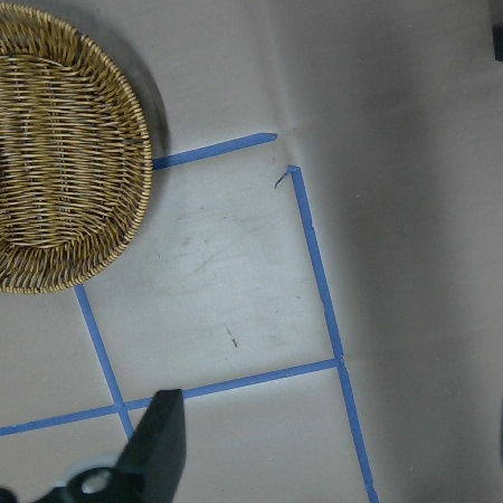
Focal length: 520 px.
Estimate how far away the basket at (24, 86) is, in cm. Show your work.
True size ≈ 24.4 cm
Edge pixels: (40, 11), (40, 292)
Size in pixels = 292 − 11 = 281 px
Distance = focal length × true size ÷ size in pixels = 520 × 24.4 ÷ 281 = 45.2 cm
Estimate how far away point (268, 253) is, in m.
0.50
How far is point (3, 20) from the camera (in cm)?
42.9
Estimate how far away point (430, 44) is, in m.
0.46
